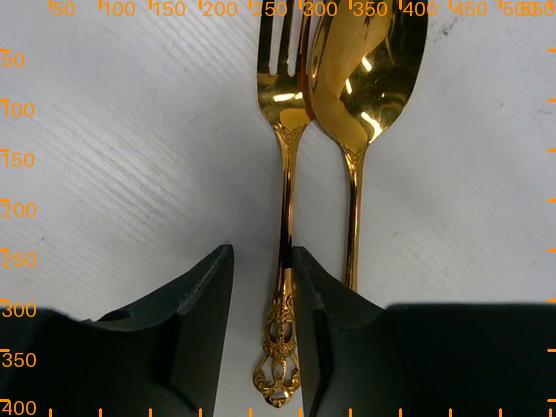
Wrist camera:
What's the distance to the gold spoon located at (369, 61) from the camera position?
122 mm.
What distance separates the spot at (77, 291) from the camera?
147 mm.
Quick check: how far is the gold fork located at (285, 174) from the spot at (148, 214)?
59 mm.
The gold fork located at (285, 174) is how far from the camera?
142 mm.
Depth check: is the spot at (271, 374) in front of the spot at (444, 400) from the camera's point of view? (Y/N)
N.
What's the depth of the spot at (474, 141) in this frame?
149 mm.
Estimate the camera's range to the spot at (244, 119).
134 mm.
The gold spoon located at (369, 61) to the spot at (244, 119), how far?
51 mm.
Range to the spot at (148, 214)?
141 mm.
